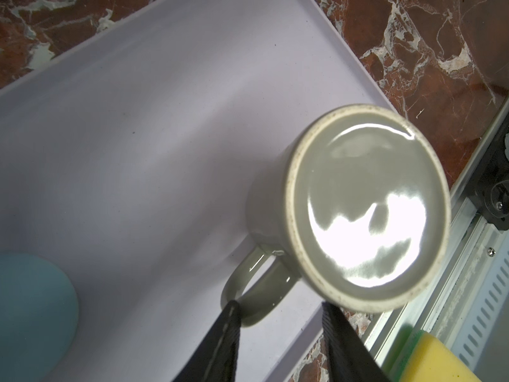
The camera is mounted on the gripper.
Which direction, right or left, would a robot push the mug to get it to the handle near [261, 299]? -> left
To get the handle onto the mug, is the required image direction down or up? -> up
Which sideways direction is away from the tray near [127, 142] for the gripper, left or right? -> right
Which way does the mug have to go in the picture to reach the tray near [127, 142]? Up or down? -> up
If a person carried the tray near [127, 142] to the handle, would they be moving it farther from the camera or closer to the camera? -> closer
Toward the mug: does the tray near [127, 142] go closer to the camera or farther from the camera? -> closer
